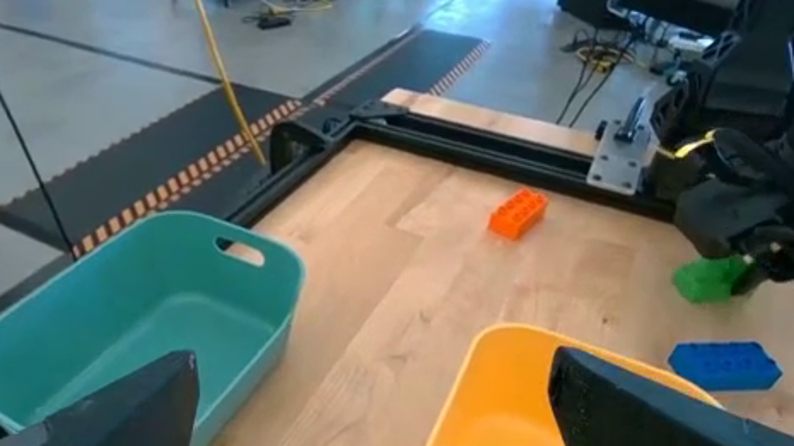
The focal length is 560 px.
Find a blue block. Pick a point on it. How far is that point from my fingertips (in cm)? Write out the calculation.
Where the fingertips would meet: at (375, 379), depth ~ 11.0 cm
Blue block: at (716, 364), depth ~ 40.4 cm
Ahead = object depth - fingertip depth = 40.4 - 11.0 = 29.4 cm
Right of the fingertips ~ 28.0 cm
Down from the fingertips ~ 4.2 cm
Straight-line distance = sqrt(ahead**2 + right**2 + down**2) = sqrt(29.4**2 + 28.0**2 + 4.2**2) = 40.8 cm
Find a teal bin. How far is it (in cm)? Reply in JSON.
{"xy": [166, 294], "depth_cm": 46.0}
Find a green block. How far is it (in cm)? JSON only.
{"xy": [704, 279], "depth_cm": 48.0}
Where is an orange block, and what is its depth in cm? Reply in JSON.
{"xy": [521, 209], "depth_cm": 56.0}
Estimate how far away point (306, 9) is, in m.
4.18
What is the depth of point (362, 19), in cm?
397.4
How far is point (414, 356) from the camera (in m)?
0.43
